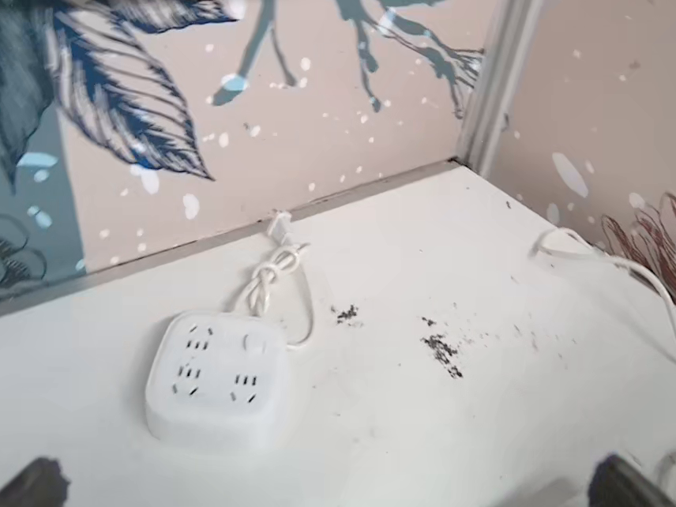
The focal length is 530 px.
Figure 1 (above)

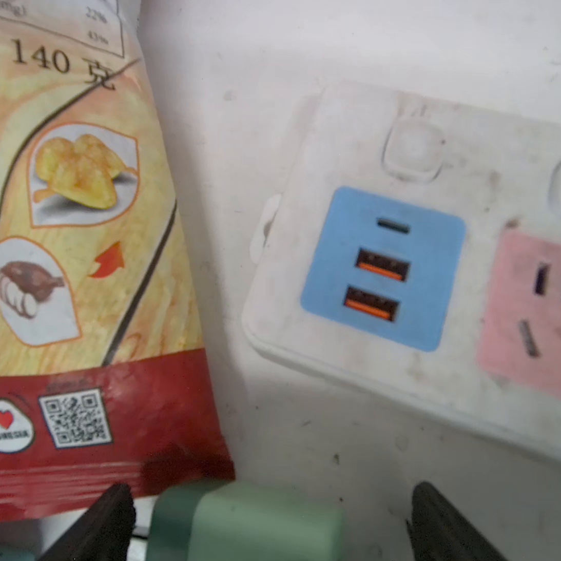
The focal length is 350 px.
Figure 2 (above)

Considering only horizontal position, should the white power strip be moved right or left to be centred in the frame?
Left

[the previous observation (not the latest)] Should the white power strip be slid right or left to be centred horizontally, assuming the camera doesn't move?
Right

